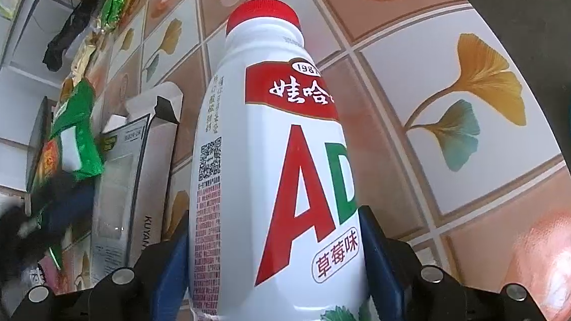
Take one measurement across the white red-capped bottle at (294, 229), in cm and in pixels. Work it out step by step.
Physical span ≈ 5.5 cm
Edges: (190, 235), (359, 226)
Span in the image = √((359 - 190)² + (235 - 226)²) = 169 px
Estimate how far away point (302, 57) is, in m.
0.126
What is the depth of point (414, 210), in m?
0.111
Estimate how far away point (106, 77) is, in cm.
40.0
